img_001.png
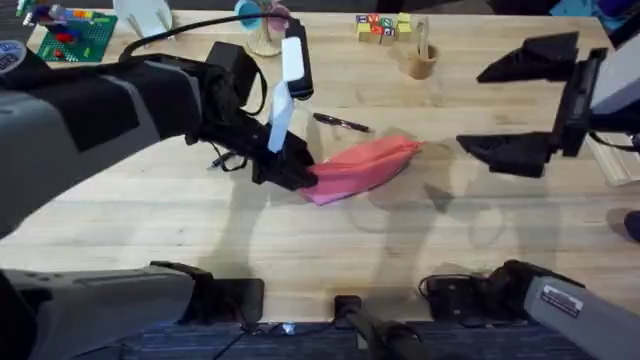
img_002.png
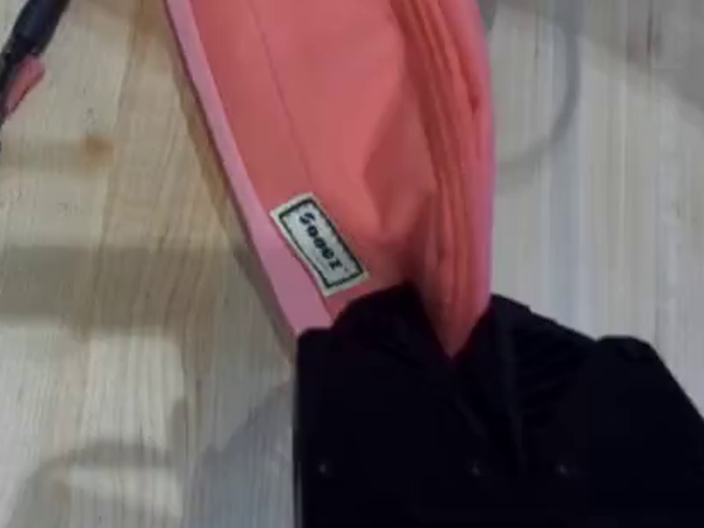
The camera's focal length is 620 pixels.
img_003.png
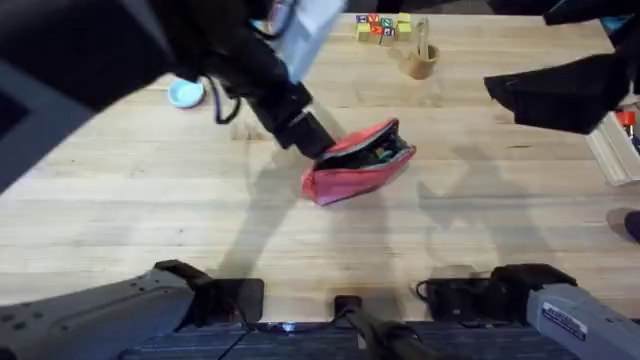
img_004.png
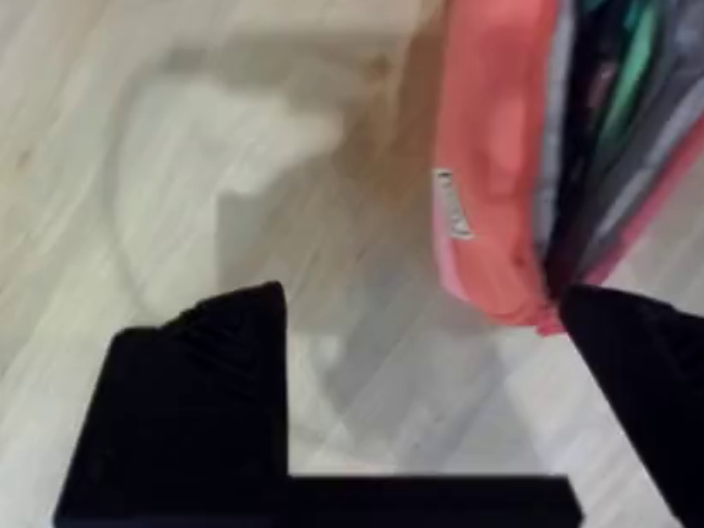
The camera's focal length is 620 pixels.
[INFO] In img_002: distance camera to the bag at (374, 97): 193 millimeters
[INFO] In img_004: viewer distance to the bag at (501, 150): 280 millimeters
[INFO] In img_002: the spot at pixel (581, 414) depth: 130 millimeters
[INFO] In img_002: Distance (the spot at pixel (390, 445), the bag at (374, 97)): 113 millimeters
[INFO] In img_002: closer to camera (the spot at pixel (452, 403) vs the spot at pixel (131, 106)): the spot at pixel (452, 403)
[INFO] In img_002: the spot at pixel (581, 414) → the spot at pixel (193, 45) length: 170 millimeters
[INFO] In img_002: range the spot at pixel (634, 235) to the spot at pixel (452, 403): 208 millimeters
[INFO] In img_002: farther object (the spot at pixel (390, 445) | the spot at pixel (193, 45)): the spot at pixel (193, 45)
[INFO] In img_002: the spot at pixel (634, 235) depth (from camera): 305 millimeters
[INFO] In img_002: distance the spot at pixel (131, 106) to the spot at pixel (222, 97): 51 millimeters
